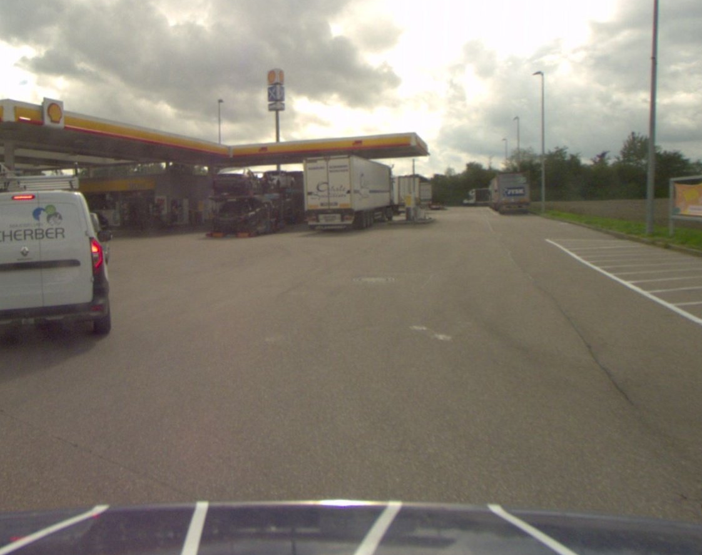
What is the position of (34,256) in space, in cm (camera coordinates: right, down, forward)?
(-343, -19, 559)

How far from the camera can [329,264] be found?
49.8ft

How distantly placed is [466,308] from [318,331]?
2.70 m

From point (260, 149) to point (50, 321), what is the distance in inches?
1363

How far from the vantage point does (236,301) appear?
976 cm

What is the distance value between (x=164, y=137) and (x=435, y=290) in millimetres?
23706

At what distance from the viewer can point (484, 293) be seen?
35.0 feet

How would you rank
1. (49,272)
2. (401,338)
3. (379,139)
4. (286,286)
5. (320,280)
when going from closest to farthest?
(49,272)
(401,338)
(286,286)
(320,280)
(379,139)

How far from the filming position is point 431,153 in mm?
45426

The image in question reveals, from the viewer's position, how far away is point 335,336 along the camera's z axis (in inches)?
288

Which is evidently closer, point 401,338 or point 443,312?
point 401,338

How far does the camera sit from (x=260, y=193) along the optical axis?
1209 inches

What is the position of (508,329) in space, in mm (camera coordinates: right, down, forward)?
(1843, 615, 8049)

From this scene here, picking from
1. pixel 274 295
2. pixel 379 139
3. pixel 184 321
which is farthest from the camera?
pixel 379 139

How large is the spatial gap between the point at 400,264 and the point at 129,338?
900 cm

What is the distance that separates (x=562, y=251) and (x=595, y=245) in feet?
10.2

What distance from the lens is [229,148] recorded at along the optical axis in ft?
128

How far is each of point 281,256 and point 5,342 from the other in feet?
35.9

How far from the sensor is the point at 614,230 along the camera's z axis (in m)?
27.3

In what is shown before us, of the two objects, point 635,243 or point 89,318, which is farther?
point 635,243

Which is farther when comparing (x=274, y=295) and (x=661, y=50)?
(x=661, y=50)

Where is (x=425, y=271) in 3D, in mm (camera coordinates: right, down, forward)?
(1483, -177, 13724)

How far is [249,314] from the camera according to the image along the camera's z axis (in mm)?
8667
